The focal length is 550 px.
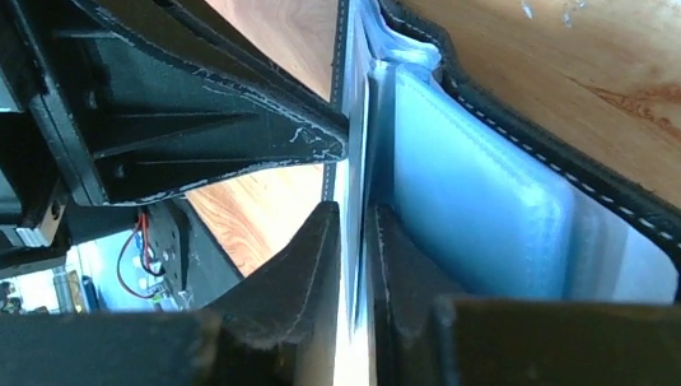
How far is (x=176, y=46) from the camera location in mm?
140

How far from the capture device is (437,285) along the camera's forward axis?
8.9 centimetres

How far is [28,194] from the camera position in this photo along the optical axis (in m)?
0.15

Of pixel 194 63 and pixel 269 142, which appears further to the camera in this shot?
pixel 269 142

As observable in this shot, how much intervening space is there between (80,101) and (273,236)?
0.489 ft

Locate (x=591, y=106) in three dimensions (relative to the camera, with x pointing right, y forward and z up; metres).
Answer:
(0.056, 0.120, 0.019)

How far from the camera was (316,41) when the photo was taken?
7.99 inches

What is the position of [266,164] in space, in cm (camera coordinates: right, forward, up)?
(-2.4, 18.3, 1.0)

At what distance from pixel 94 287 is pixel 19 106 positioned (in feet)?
2.70

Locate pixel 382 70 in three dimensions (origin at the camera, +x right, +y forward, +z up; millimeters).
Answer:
(10, 128, 29)

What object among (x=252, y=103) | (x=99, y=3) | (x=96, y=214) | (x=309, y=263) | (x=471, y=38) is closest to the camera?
(x=309, y=263)

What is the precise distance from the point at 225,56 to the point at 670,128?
11.2 cm

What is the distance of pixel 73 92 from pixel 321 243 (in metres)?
0.08

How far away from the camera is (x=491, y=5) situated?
13.4cm

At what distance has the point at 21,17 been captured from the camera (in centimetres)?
11.9

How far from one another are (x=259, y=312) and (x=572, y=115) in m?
0.09

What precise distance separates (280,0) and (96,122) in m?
0.10

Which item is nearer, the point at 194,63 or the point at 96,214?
the point at 194,63

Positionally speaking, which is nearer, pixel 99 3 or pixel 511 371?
pixel 511 371

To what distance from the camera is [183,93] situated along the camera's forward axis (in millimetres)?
158

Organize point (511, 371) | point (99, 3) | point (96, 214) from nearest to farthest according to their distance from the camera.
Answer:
1. point (511, 371)
2. point (99, 3)
3. point (96, 214)

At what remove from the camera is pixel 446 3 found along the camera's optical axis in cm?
14.6

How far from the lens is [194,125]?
0.16 m
